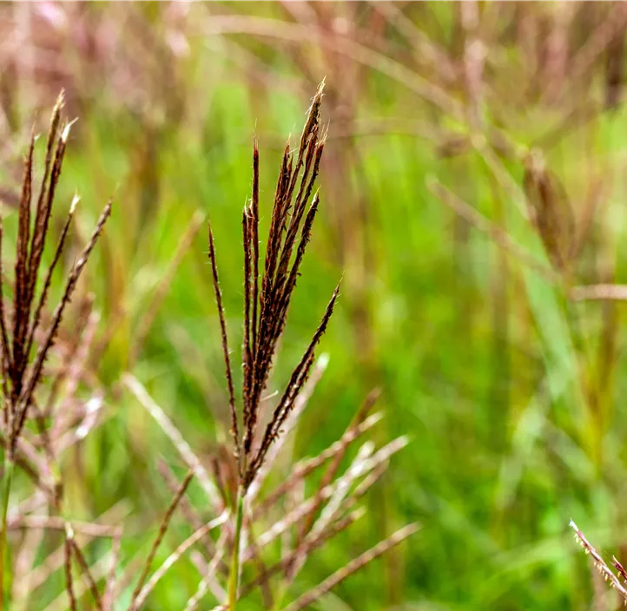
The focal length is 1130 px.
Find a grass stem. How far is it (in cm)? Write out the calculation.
Pixel: (236, 554)
Edges: (231, 610), (240, 486)
Apparent span = √((240 - 231)² + (610 - 486)²) = 124 px
Real span ≈ 5.5 cm
Depth = focal length × real span / apparent span = 1130 × 5.5 / 124 = 50.1 cm
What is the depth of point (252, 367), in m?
0.460
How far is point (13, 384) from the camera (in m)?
0.505
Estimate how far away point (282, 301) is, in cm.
45.3
